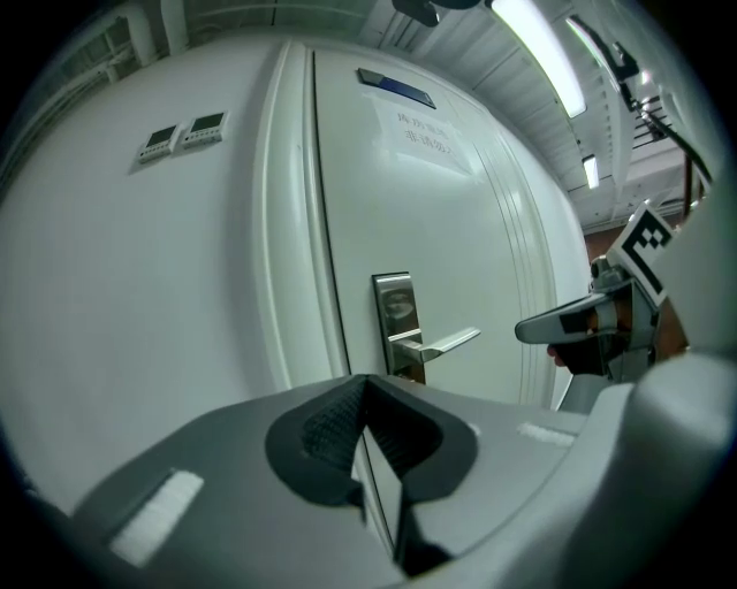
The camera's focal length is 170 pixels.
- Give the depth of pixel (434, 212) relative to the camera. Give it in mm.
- 326 mm
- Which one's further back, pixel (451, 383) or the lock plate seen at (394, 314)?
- pixel (451, 383)
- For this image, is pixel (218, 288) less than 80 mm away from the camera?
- no
